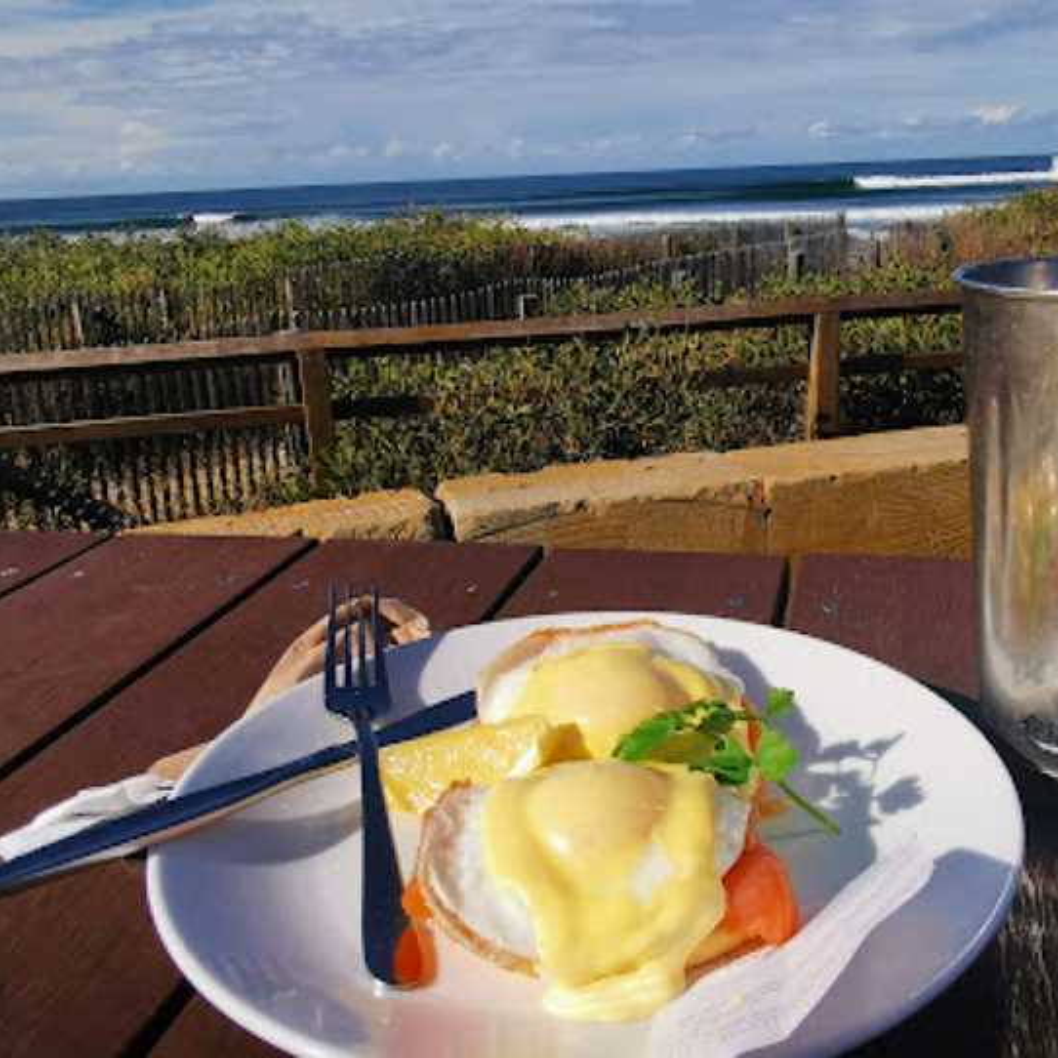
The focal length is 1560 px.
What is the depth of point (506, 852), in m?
0.412
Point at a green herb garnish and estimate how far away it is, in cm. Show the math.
Position in the image: (721, 748)
Edge pixels: (631, 729), (840, 828)
Size in the image = √((840 − 631)² + (828 − 729)²) = 231 px
Physical size ≈ 6.7 cm
Depth = focal length × physical size ÷ size in the image = 1560 × 6.7 ÷ 231 = 45.2 cm
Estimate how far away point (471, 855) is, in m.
0.421
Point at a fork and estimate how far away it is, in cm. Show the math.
Position in the image: (377, 842)
Edge pixels: (346, 592), (397, 986)
Size in the image = √((397 − 346)² + (986 − 592)²) = 397 px
Physical size ≈ 11.7 cm
Depth = focal length × physical size ÷ size in the image = 1560 × 11.7 ÷ 397 = 46.0 cm
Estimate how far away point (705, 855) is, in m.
0.407
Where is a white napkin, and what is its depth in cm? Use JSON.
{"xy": [178, 762], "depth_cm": 56.1}
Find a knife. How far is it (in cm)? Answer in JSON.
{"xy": [186, 813], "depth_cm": 47.1}
